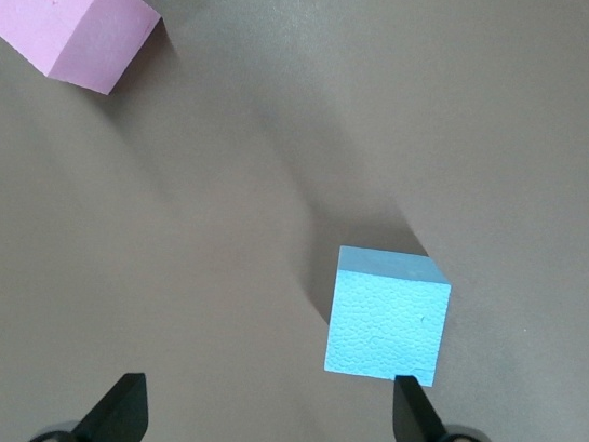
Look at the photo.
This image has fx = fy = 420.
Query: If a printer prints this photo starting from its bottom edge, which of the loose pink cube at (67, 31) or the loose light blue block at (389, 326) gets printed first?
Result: the loose light blue block
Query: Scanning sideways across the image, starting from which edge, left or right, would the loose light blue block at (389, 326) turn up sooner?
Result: right
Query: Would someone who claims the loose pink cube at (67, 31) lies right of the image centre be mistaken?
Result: yes
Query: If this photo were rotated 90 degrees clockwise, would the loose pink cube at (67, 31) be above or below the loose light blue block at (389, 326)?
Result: above
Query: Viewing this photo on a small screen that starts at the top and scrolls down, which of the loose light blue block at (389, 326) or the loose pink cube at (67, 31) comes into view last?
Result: the loose light blue block
